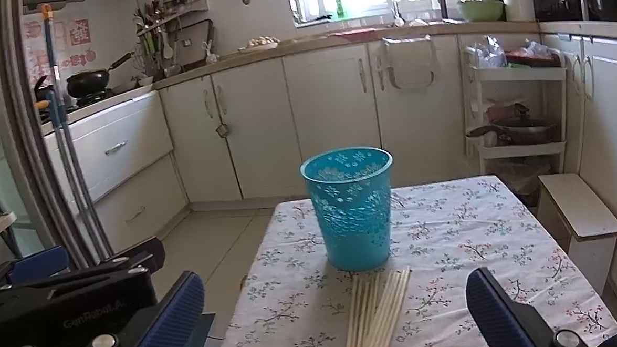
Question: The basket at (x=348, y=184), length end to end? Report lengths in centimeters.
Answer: The maximum extent of the basket at (x=348, y=184) is roughly 19.6 cm.

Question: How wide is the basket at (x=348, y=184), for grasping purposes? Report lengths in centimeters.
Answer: Width-wise, the basket at (x=348, y=184) comes in at 10.8 cm.

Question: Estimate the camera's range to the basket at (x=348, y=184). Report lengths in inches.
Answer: The estimated depth of the basket at (x=348, y=184) from the camera is 16.3 in.

